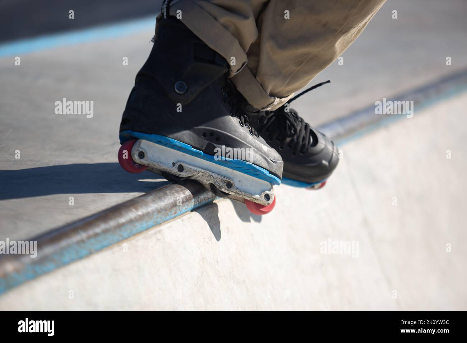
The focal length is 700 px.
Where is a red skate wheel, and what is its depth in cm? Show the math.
Location: (128, 159)
Endpoints: (123, 143), (135, 172)
Size in pixels = √((135 - 123)² + (172 - 143)²) = 31 px
Real size ≈ 5.7 cm
Depth = focal length × real size / size in pixels = 700 × 5.7 / 31 = 128.7 cm
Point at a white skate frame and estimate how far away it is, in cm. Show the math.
Location: (202, 172)
Endpoints: (132, 147), (272, 196)
Size in pixels = √((272 - 132)² + (196 - 147)²) = 148 px
Real size ≈ 26.9 cm
Depth = focal length × real size / size in pixels = 700 × 26.9 / 148 = 127.2 cm
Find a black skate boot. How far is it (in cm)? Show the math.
Location: (195, 122)
Endpoints: (148, 58), (261, 212)
Size in pixels = √((261 - 148)² + (212 - 58)²) = 191 px
Real size ≈ 34.0 cm
Depth = focal length × real size / size in pixels = 700 × 34.0 / 191 = 124.6 cm
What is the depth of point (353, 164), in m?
1.842
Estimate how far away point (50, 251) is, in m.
0.977
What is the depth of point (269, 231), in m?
1.425
